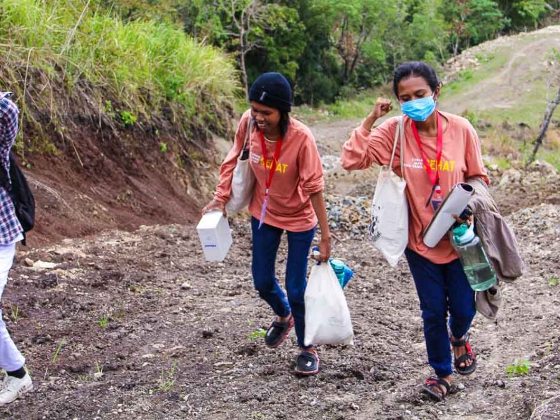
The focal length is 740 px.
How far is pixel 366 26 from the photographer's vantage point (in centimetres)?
3595

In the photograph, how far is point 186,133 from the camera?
1196 cm

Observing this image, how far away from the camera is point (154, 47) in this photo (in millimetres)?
11946

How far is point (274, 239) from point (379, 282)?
371cm

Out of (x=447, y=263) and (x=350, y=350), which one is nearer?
(x=447, y=263)

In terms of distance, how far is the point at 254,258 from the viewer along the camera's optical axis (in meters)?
4.82

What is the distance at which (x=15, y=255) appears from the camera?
7081mm

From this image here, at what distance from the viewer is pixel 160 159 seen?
435 inches

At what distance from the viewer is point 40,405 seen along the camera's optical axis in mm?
4392

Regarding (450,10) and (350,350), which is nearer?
(350,350)

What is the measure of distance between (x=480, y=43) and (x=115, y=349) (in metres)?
45.6

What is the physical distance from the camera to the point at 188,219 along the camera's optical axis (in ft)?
33.9

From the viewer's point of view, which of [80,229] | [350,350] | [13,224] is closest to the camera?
[13,224]

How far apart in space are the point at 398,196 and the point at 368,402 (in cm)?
128

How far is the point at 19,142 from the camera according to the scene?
343 inches

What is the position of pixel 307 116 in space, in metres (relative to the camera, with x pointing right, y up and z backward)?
(1.09, 3.71, -29.38)

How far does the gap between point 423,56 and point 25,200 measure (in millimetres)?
37878

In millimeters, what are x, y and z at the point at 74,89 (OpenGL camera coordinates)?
(-2684, 1581, -9782)

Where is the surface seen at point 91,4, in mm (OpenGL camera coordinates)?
(-3027, 3292, -11974)

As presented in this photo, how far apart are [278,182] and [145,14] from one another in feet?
36.3

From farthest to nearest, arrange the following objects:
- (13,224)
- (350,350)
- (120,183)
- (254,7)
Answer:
(254,7), (120,183), (350,350), (13,224)

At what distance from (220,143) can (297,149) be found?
8383mm

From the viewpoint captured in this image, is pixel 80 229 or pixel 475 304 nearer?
pixel 475 304
